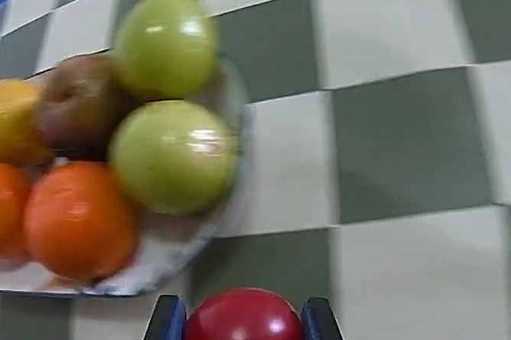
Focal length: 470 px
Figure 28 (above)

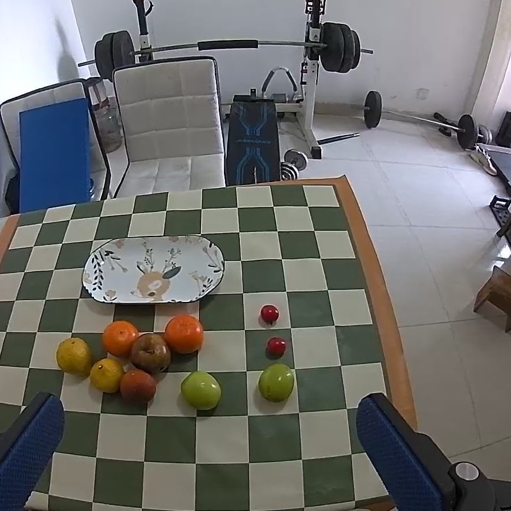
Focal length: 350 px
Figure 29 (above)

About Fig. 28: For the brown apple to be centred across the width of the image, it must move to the right.
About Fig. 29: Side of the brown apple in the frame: left.
